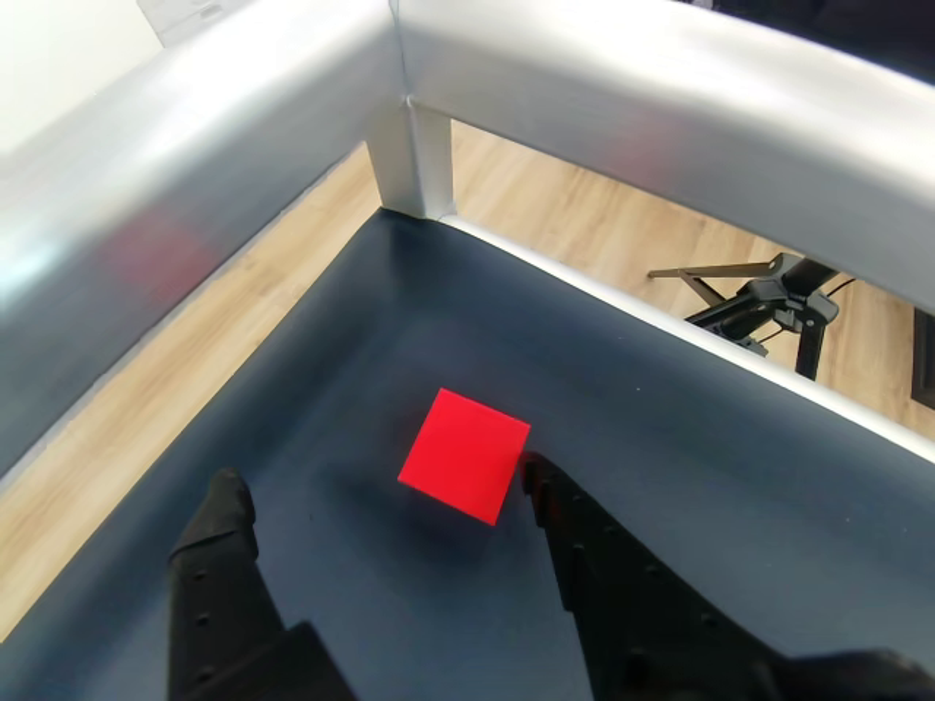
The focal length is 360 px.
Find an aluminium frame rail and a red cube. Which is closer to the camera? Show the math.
Aluminium frame rail: pixel (585, 75), depth ≈ 8.5 cm
Red cube: pixel (463, 454), depth ≈ 11.5 cm
Depths: 8.5 < 11.5
Closer to the camera: aluminium frame rail
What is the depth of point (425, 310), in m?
0.154
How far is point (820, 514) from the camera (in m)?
0.121
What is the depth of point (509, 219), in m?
1.097
